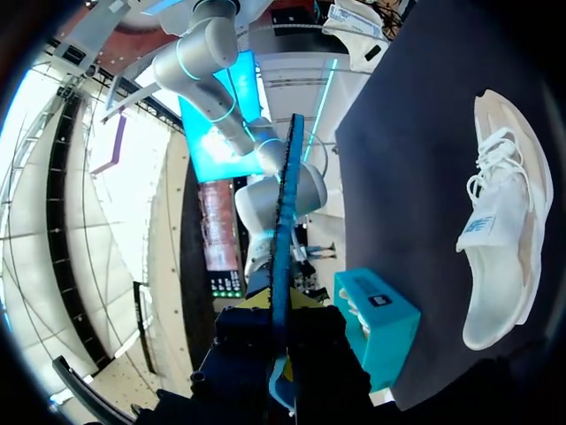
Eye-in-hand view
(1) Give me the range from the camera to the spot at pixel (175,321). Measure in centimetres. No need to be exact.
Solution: 462
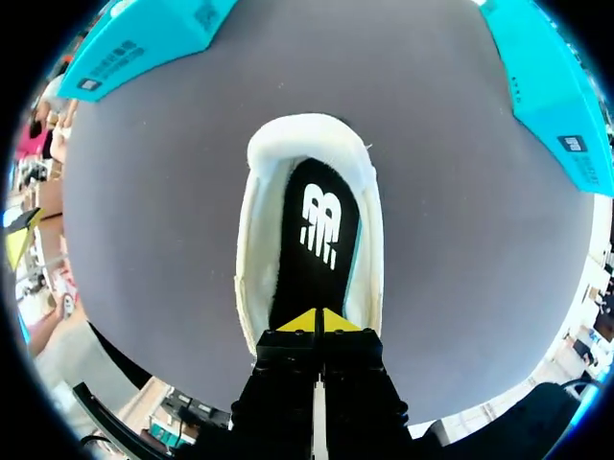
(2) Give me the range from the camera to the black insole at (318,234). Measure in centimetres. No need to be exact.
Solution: 15
